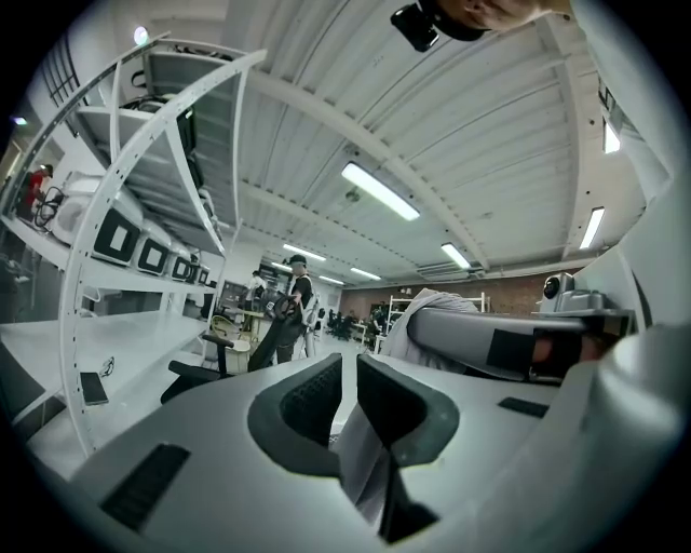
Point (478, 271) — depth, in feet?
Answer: 11.6ft
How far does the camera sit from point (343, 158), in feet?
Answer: 5.9ft
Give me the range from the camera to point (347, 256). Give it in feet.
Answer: 16.5ft
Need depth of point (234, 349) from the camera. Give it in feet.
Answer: 4.7ft
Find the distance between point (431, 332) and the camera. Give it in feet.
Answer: 0.3ft
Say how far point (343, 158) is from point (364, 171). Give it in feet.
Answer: 1.6ft
